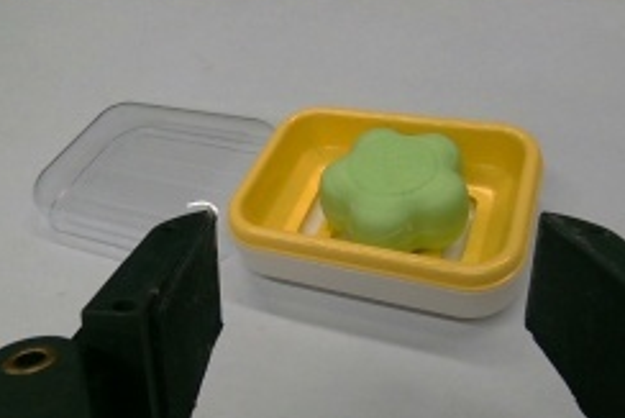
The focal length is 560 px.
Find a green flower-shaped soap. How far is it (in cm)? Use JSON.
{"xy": [393, 191], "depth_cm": 22.7}
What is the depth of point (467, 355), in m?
0.224
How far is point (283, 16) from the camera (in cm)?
44.1
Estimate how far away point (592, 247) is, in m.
0.085
